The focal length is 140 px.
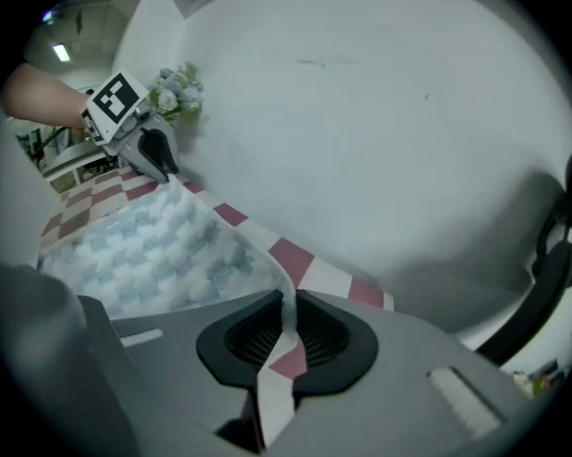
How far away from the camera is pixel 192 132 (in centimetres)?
30.9

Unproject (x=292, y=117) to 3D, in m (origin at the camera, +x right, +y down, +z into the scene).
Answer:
(0.010, -0.179, 0.186)

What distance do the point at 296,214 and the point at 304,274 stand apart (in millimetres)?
120

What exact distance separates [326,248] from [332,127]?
0.704 feet

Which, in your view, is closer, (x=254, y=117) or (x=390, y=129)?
(x=390, y=129)

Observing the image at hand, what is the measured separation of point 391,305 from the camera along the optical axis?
0.176 meters

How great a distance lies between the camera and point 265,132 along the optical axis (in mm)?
220

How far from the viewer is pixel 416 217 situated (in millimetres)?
166

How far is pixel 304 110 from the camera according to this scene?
17.3 cm

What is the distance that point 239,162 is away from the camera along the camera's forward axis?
27.7cm

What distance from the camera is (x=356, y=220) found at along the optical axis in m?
0.217

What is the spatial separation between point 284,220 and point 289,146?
0.143 meters

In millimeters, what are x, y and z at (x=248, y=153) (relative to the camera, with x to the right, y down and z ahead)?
(-77, -153, 256)

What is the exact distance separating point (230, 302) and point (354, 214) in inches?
8.38

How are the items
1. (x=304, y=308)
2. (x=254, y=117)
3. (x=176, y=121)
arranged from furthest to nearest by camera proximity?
(x=176, y=121) → (x=254, y=117) → (x=304, y=308)

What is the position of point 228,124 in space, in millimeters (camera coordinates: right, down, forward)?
(-128, -225, 246)

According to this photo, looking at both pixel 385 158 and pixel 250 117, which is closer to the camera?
pixel 385 158

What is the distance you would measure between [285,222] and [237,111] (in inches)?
10.03

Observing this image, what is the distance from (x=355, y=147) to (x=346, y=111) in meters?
0.054

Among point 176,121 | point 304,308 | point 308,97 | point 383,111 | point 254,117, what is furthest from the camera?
point 176,121

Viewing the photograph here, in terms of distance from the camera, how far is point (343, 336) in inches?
2.05

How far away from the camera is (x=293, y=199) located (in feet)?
0.841

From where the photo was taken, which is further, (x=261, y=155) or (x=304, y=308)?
(x=261, y=155)
